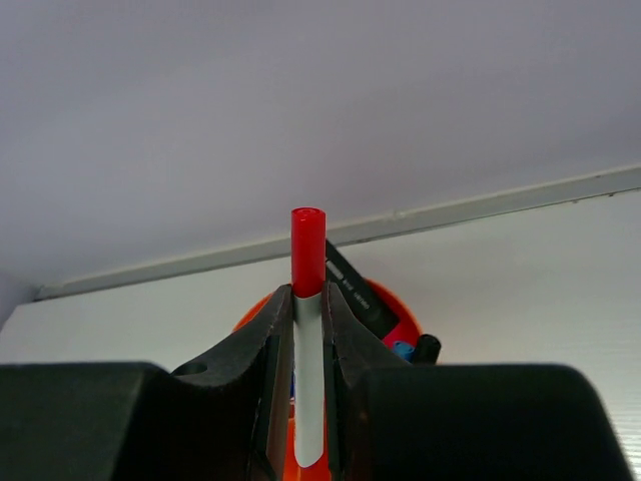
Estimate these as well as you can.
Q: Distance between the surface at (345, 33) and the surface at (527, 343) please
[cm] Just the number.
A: 26.1
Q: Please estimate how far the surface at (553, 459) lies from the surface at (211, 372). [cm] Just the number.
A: 5.7
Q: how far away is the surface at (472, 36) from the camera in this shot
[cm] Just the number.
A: 27.6
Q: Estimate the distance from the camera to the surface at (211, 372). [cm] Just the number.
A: 7.2
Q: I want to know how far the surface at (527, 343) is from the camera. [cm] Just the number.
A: 28.8
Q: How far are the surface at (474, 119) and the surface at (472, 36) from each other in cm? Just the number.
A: 7.0
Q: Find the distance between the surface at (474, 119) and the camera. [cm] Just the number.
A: 32.7
